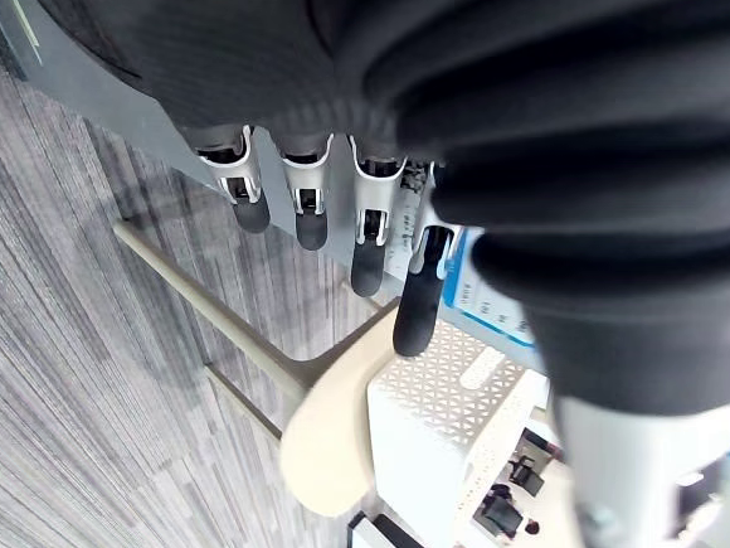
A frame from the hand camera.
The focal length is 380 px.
[INFO] far object point (257,47) vs point (555,5): point (257,47)
[INFO] far object point (378,111) vs point (227,242): point (227,242)
[INFO] point (697,480) depth from viewpoint (cm): 6.2
[INFO] point (560,245) observed depth (cm): 4.7
